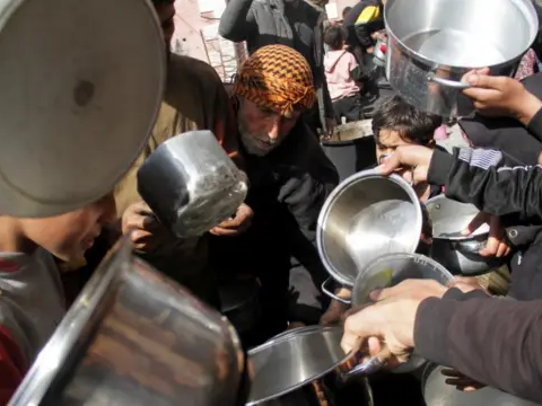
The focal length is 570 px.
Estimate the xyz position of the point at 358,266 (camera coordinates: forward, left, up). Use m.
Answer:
(1.62, -0.25, -0.18)

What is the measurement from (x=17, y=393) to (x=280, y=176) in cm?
131

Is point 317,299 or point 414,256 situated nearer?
point 414,256

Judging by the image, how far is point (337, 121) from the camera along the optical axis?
174 inches

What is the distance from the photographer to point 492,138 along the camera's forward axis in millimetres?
1573

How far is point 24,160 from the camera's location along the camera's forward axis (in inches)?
27.8

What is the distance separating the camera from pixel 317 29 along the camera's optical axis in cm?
410

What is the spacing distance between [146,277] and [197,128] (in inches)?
31.2

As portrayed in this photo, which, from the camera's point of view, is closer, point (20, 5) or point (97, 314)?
point (20, 5)

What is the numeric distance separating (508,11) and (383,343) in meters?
1.05

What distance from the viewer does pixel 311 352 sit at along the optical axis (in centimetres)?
111

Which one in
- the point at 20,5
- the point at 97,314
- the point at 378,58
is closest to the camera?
the point at 20,5

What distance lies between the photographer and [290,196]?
1.90 m

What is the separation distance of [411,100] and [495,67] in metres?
0.22

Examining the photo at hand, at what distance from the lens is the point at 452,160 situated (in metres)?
1.51

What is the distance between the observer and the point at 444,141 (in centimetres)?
298

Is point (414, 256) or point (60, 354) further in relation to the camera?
point (414, 256)

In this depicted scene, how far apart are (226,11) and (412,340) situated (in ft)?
9.56

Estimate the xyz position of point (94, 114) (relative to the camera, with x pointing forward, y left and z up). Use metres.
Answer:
(0.80, 0.24, 0.12)

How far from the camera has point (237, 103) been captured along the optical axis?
1.87 m

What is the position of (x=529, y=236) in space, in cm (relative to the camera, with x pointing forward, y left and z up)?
(146, -66, -9)

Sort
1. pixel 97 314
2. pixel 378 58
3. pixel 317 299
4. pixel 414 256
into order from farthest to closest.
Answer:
pixel 378 58, pixel 317 299, pixel 414 256, pixel 97 314

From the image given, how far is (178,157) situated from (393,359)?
622 mm
